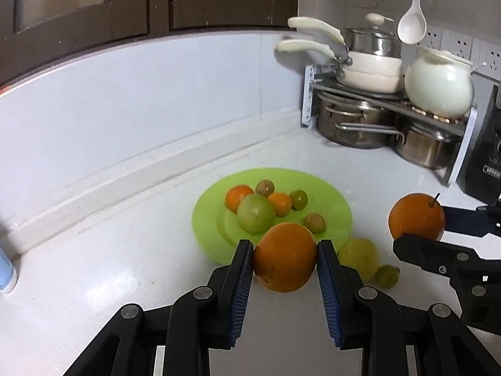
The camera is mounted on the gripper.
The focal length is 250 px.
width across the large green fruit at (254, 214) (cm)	4.7
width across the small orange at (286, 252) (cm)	2.9
